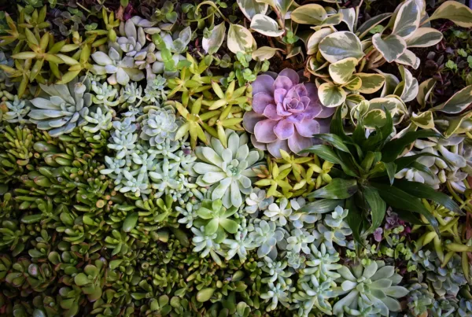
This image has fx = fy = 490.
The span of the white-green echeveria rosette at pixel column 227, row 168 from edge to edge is 106 millimetres.
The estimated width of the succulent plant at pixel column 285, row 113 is 123 millimetres.
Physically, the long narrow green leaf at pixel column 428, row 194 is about 99 millimetres in length.
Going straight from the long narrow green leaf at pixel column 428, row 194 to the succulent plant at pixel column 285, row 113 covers 216 millimetres.
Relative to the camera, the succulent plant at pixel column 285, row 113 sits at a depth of 653 millimetres.
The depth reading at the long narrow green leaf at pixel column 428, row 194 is 647 millimetres.
